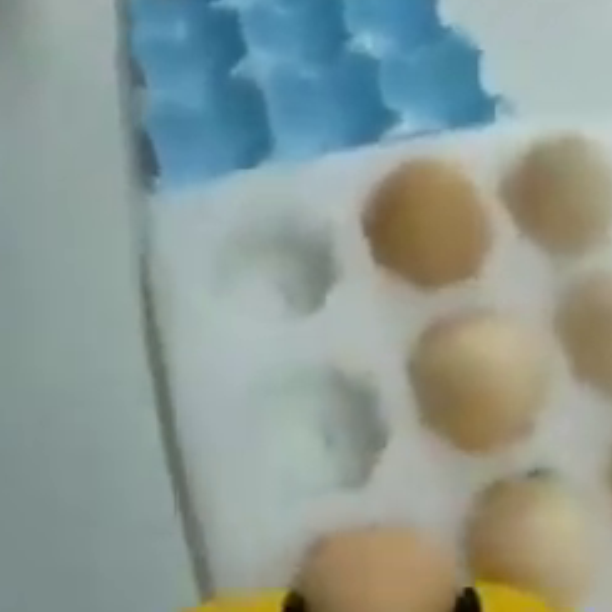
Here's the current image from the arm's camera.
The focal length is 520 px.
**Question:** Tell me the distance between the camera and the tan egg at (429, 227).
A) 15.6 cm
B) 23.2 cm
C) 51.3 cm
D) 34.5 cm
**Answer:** A)

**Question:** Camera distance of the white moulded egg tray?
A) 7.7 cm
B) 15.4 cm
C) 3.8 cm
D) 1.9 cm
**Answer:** B)

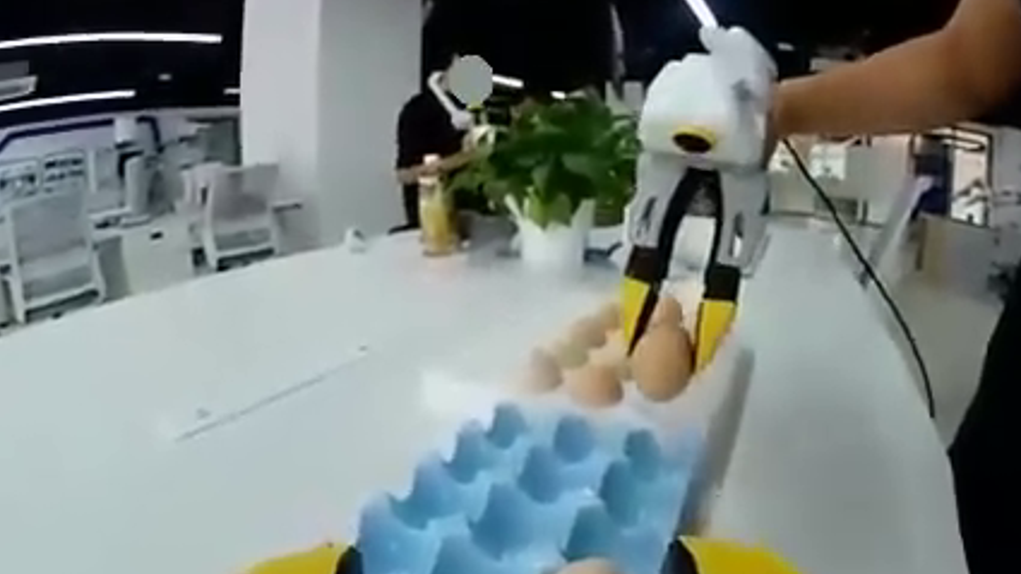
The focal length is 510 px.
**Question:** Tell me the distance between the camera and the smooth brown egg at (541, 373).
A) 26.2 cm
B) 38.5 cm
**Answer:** B)

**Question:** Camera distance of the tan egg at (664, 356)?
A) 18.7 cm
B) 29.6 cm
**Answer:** B)

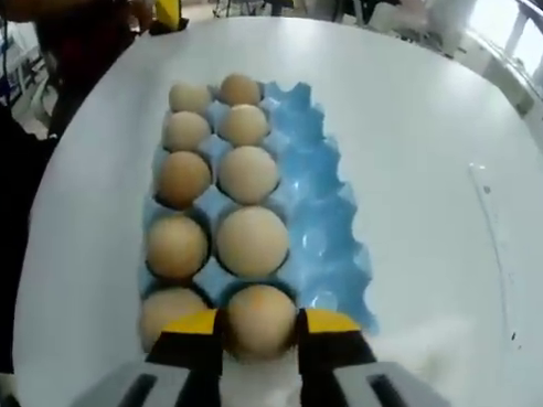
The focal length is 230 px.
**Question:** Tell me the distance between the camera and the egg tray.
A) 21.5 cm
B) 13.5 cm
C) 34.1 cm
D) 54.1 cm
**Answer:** B)

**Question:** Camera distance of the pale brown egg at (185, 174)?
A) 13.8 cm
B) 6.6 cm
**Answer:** A)

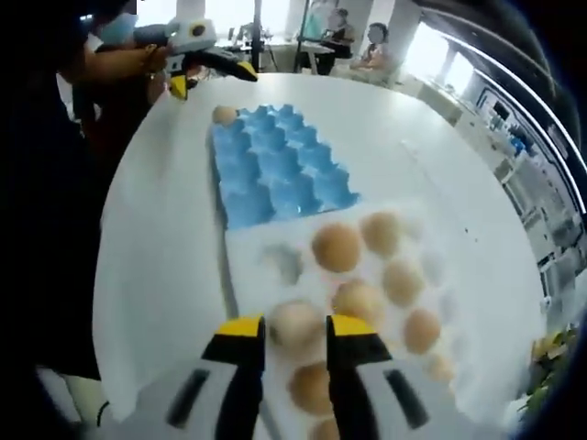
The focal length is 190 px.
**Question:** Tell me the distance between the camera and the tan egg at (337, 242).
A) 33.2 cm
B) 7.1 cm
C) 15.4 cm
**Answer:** C)

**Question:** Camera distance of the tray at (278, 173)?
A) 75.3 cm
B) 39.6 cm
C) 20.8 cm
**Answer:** C)

